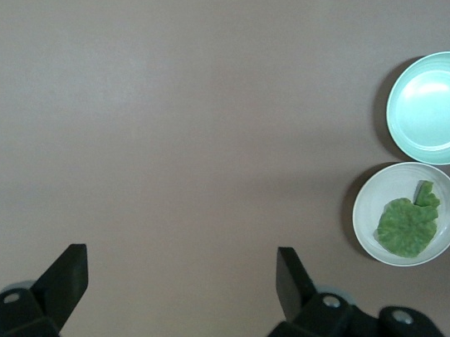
Question: How much is the width of the leaf at (405,231)?
a. 4.9cm
b. 10.1cm
Answer: b.

Question: How far is the leaf at (405,231) located from the mint-green plate at (426,106)?
a. 23.3cm
b. 42.3cm
Answer: a.

Question: From the camera, how far is the mint-green plate?
a. 57.6cm
b. 29.3cm
Answer: a.

Question: Tell me the distance between the camera and the leaf at (405,231).
a. 59.8cm
b. 41.2cm
Answer: a.

